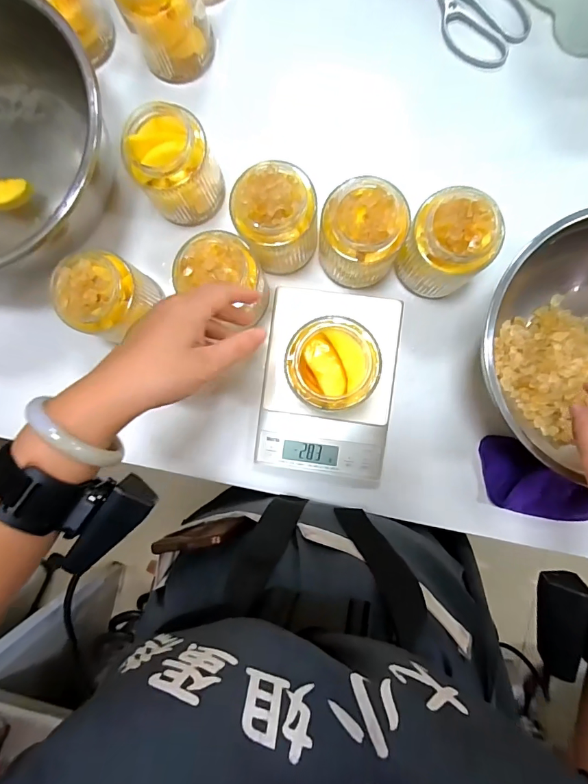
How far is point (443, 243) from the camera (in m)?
0.401
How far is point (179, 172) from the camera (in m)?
0.414
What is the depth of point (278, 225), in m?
0.403
